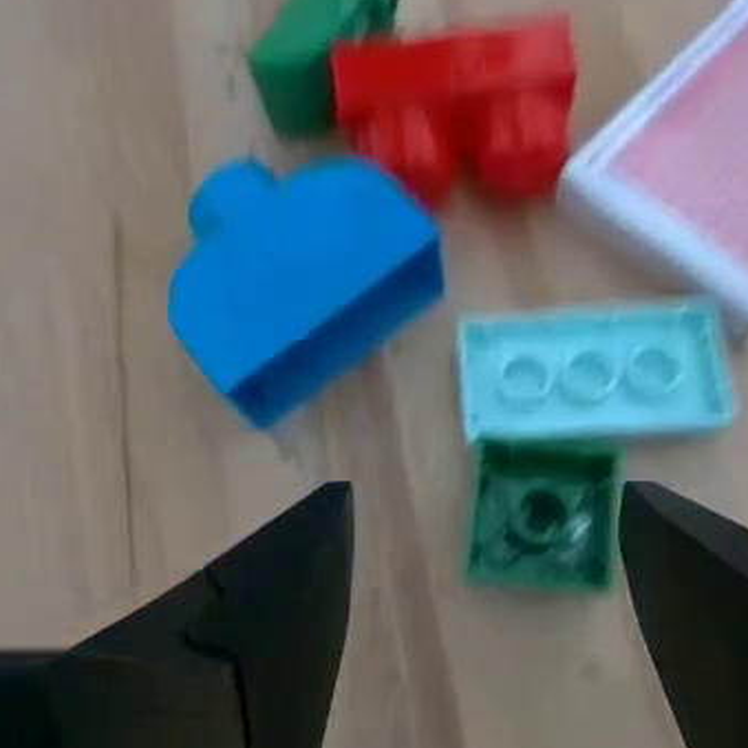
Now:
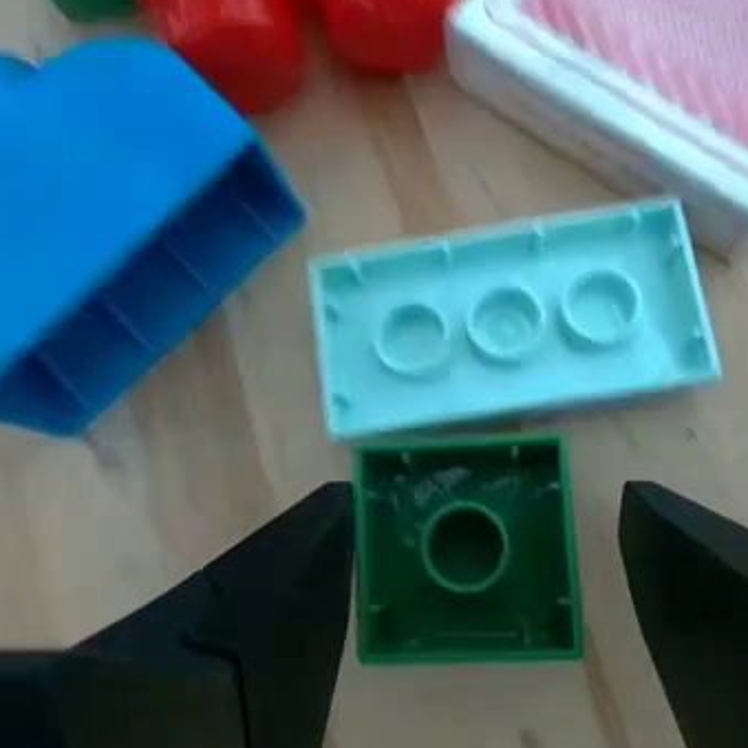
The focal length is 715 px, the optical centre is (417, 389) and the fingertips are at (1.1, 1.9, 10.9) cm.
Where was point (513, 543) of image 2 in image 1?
[573, 516]
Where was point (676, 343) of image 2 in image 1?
[703, 398]
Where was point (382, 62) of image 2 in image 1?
[512, 194]
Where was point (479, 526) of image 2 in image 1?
[552, 503]
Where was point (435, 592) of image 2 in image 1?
[516, 541]
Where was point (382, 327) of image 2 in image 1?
[504, 370]
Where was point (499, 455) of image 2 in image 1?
[572, 460]
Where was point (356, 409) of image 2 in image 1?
[482, 422]
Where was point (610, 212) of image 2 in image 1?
[664, 308]
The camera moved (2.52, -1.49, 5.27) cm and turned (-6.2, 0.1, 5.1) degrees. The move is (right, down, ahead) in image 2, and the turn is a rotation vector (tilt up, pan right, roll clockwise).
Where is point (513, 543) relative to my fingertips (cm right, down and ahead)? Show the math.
Match in image 1: (573, 516)
Lens distortion: small
Corrected for the turn = (573, 516) rotated by (6.2, -0.1, -5.1) degrees = (577, 423)
Parallax in y = 423 - 543 = -120 px
Pixels from centre = 423 - 389 = 34 px
Depth = (focal length * move down - pixels from centre * move ahead) / parallax = (715 * (-1.49) - 34 * 5.27) / (-120) = (-1065.35 - 179.18) / (-120) = -1244.53 / (-120) = 10.4 cm
Right of the camera = (x - centre x) * depth / focal length = (513 - 417) * 10.4 / 715 = 1.4 cm
Down from the camera = (y - centre y) * depth / focal length = (543 - 389) * 10.4 / 715 = 2.2 cm
From the fingertips = (right, down, depth) - fingertips = (1.4, 2.2, 10.4) - (1.1, 1.9, 10.9) = (0.3, 0.3, -0.5) cm
Between the fingers? yes
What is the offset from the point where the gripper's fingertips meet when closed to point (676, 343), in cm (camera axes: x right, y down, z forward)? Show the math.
Match in image 1: (703, 398)
Lens distortion: small
Corrected for the turn = (703, 398) rotated by (6.2, -0.1, -5.1) degrees = (700, 295)
Parallax in y = 295 - 343 = -48 px
Pixels from centre = 295 - 389 = -94 px
Depth = (focal length * move down - pixels from centre * move ahead) / parallax = (715 * (-1.49) - (-94) * 5.27) / (-48) = (-1065.35 - (-495.38)) / (-48) = -569.97 / (-48) = 11.9 cm
Right of the camera = (x - centre x) * depth / focal length = (676 - 417) * 11.9 / 715 = 4.3 cm
Down from the camera = (y - centre y) * depth / focal length = (343 - 389) * 11.9 / 715 = -0.8 cm
From the fingertips = (right, down, depth) - fingertips = (4.3, -0.8, 11.9) - (1.1, 1.9, 10.9) = (3.2, -2.7, 1.0) cm
Between the fingers? no
